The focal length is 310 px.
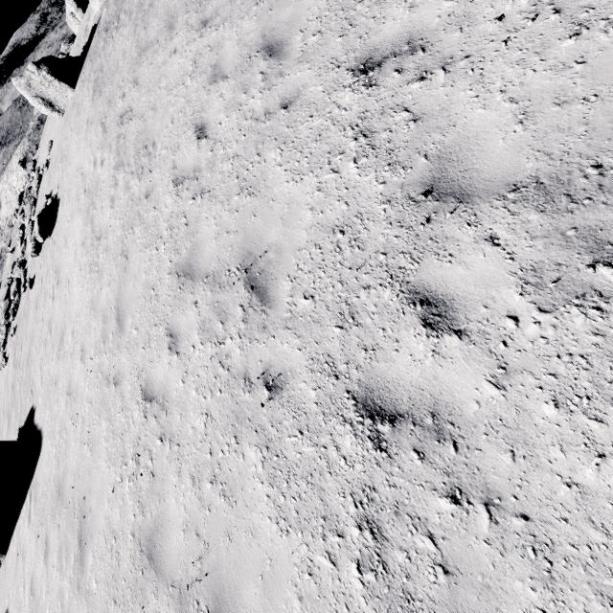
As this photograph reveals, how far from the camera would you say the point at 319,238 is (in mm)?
3771

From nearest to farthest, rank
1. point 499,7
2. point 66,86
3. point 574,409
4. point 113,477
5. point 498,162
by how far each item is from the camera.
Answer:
point 574,409
point 498,162
point 499,7
point 113,477
point 66,86

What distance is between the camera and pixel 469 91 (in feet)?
10.1

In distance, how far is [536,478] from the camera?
2.16 m

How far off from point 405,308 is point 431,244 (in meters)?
0.67

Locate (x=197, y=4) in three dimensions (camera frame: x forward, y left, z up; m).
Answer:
(7.73, 2.74, 7.62)

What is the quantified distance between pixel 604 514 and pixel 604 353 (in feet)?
3.34

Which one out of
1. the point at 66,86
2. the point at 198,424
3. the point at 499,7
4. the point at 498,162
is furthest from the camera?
the point at 66,86

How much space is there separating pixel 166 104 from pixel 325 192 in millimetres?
6317

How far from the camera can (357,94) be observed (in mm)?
3926

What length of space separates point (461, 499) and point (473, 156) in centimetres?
299

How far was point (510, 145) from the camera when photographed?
2736mm

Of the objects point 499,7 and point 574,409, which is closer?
point 574,409

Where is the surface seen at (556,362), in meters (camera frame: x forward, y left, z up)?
(2.24, -1.82, -0.41)

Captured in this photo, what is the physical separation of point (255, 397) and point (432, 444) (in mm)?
2094

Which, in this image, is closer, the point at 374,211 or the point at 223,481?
the point at 374,211

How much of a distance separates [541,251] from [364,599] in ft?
10.7

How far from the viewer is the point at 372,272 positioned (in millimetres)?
3254

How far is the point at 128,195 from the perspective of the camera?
7816 millimetres

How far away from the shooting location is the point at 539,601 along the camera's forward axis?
202 centimetres

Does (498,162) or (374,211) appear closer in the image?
(498,162)

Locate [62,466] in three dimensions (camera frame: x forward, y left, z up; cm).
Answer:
(697, 554, -365)

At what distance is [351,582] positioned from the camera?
2707 millimetres
